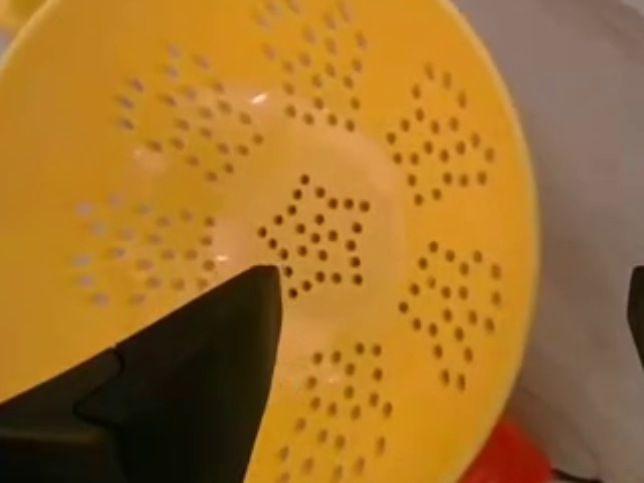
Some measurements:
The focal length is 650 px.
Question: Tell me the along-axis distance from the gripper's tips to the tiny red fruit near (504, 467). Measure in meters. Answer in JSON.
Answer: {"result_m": 0.04}

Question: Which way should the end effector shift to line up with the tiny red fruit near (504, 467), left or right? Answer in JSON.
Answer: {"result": "right"}

